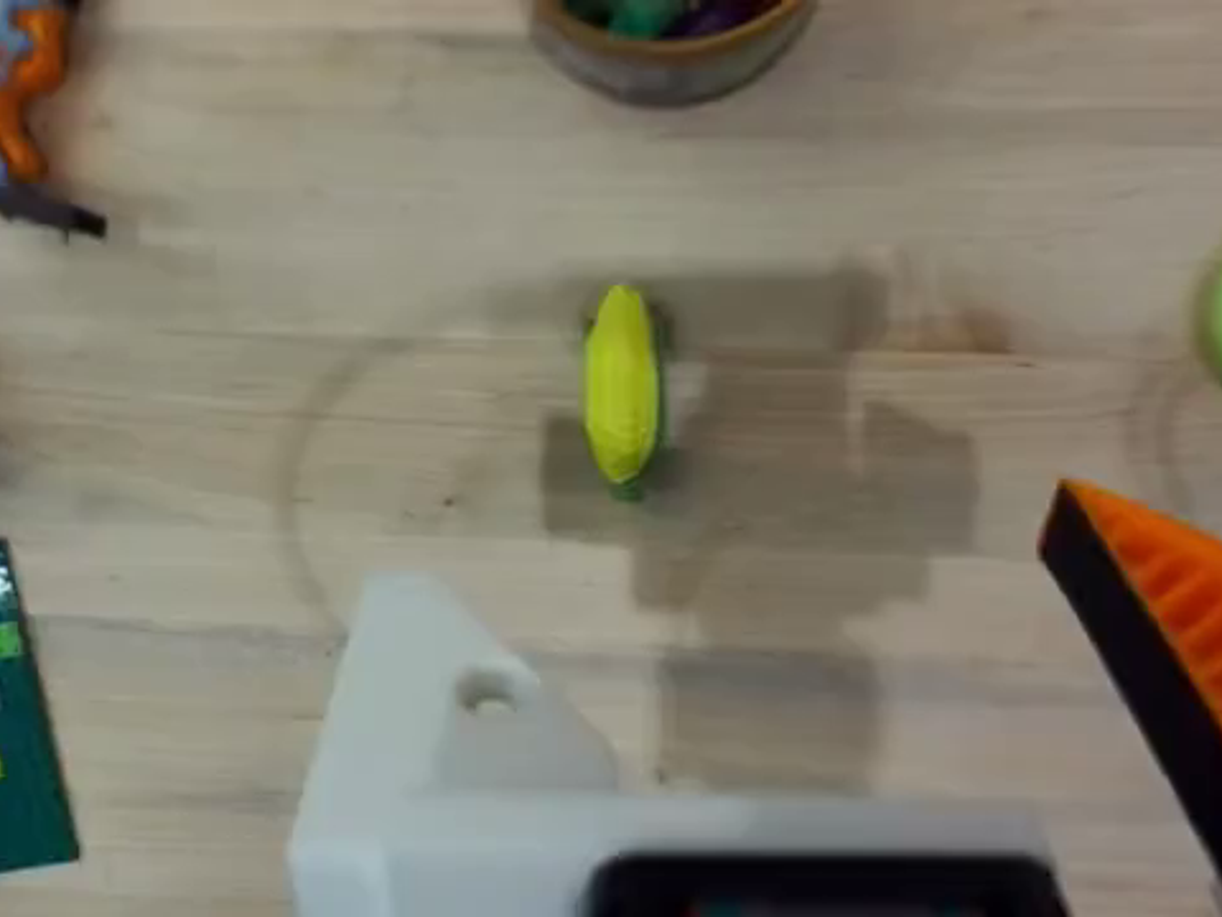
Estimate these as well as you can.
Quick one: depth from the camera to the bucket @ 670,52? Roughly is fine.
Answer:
318 millimetres
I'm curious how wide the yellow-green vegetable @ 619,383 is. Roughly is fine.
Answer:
35 millimetres
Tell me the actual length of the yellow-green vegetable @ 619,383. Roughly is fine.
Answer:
91 millimetres
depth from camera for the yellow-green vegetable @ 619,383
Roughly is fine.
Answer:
392 millimetres
